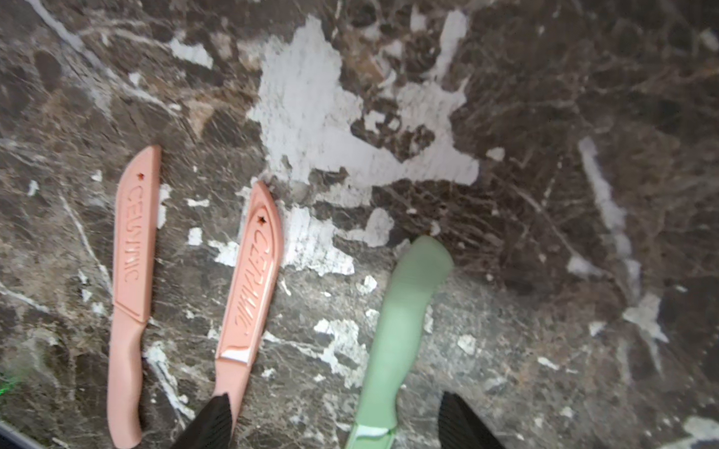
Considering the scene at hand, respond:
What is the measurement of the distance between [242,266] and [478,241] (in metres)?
0.101

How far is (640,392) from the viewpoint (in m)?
0.136

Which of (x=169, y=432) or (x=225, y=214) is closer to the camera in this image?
(x=225, y=214)

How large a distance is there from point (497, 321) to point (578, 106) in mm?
78

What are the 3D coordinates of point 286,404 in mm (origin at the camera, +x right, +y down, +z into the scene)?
(-38, 87, 170)

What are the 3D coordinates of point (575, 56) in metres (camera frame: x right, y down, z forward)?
(0.069, -0.051, 0.115)

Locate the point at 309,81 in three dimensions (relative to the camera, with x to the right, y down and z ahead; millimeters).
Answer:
(-20, -52, 131)

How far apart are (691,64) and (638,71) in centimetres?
1.3

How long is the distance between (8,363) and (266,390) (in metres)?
0.193

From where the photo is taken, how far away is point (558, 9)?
0.368 ft

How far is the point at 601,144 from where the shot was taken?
0.119 m

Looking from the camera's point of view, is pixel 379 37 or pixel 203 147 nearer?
pixel 379 37

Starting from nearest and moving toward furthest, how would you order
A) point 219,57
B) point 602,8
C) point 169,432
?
1. point 602,8
2. point 219,57
3. point 169,432

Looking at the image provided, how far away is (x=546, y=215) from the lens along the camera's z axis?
0.127 metres

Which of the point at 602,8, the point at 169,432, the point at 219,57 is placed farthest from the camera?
the point at 169,432

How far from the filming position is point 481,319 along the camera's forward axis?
5.54 inches

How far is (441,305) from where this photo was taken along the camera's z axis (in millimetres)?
142

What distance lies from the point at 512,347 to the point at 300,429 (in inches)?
4.38

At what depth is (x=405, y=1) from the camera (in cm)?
11.9

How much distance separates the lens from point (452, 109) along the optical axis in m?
0.124

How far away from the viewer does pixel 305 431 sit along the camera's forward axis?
0.172 m

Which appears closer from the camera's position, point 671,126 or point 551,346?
point 671,126

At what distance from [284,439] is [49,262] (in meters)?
0.164
